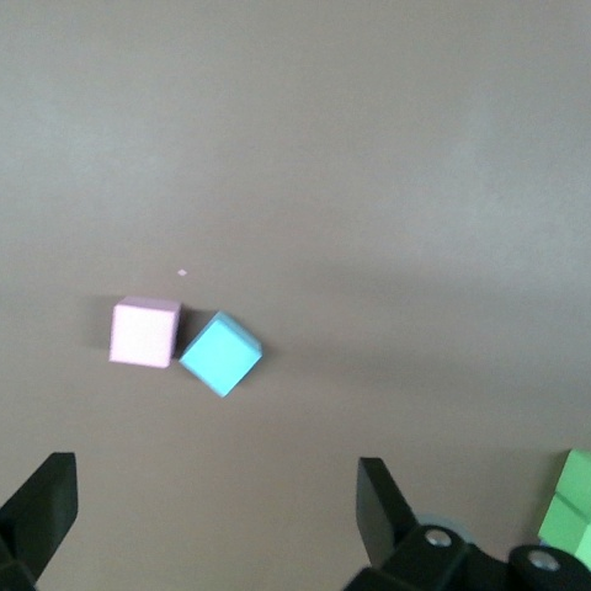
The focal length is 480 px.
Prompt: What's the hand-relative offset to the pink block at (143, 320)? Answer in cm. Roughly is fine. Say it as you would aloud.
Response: Left: ten centimetres / up: one centimetre / forward: thirty-three centimetres.

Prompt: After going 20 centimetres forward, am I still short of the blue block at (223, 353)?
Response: Yes.

